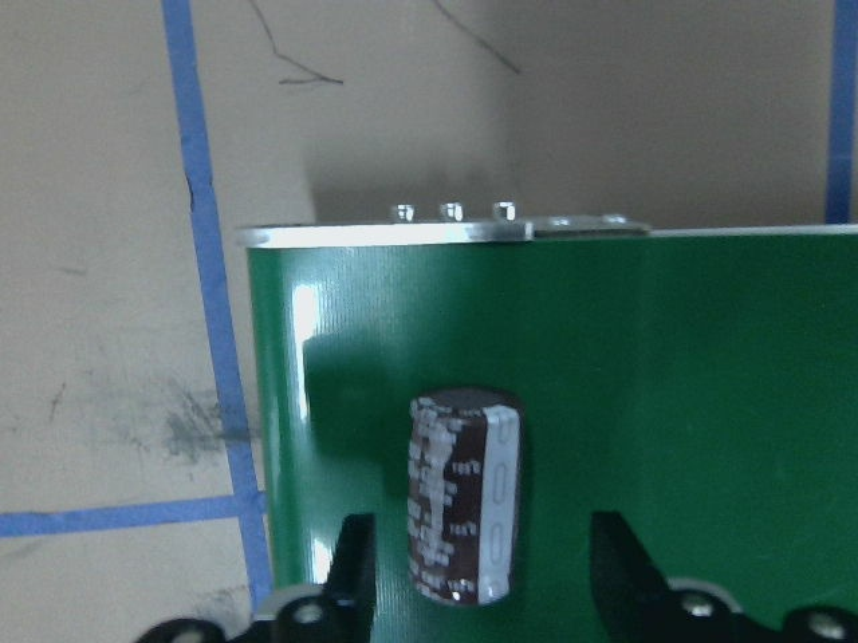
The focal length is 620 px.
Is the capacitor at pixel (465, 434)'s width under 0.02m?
No.
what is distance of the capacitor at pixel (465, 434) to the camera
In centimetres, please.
17cm.
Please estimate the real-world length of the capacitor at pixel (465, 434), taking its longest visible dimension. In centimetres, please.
6cm.
